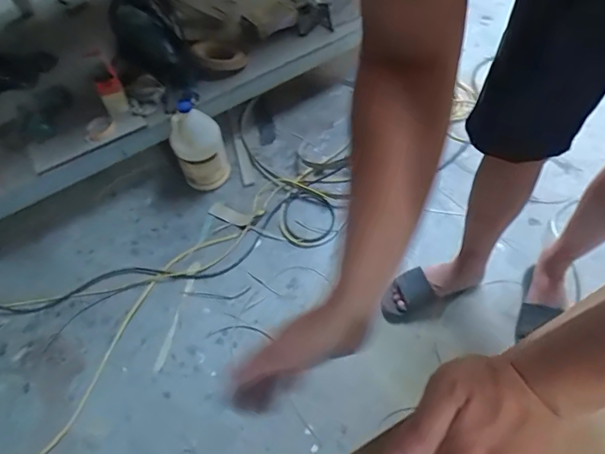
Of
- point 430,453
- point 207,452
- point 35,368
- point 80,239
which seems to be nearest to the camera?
point 430,453

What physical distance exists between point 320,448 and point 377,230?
723mm

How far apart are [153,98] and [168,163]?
21.4 centimetres

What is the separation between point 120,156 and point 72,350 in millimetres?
556

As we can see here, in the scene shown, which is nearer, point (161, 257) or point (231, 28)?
point (161, 257)

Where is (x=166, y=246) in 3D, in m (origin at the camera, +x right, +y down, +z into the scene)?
(-0.418, 0.061, 1.308)

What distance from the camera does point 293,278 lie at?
1185 millimetres

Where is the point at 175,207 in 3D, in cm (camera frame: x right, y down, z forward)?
(-42.1, -6.6, 141.0)

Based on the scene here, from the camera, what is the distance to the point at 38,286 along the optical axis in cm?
116.1

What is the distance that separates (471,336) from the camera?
1.081 metres

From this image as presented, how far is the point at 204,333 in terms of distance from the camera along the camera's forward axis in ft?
3.659

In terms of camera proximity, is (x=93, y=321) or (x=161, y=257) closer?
(x=93, y=321)

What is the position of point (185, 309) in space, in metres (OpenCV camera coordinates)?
(-0.316, 0.222, 1.151)

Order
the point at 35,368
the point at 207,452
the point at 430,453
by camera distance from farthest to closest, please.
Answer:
the point at 35,368 → the point at 207,452 → the point at 430,453

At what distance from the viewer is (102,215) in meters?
1.294

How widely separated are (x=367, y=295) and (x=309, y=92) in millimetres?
1348

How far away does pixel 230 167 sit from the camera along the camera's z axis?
56.98 inches

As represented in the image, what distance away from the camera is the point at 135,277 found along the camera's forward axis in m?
1.219

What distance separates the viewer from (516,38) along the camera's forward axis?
63.3 cm

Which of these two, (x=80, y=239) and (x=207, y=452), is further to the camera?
(x=80, y=239)

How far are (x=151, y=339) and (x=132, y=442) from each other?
245 millimetres

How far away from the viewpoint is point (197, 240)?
1.308m

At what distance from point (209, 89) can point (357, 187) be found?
1119mm
